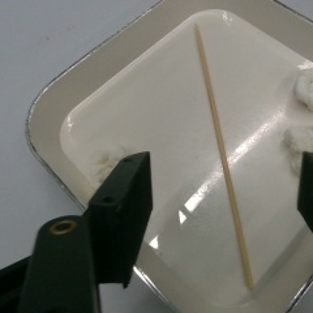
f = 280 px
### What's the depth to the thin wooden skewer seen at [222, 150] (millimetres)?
It's 140 millimetres away.

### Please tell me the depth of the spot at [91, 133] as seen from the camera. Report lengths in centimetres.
I'd say 15.8 centimetres.

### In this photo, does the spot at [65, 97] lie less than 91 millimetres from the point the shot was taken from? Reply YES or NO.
NO.

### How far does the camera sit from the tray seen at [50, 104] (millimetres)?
Depth: 154 millimetres.

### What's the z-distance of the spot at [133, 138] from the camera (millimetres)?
153 millimetres, roughly.

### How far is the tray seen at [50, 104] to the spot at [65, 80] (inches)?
About 0.6 inches, straight-line.

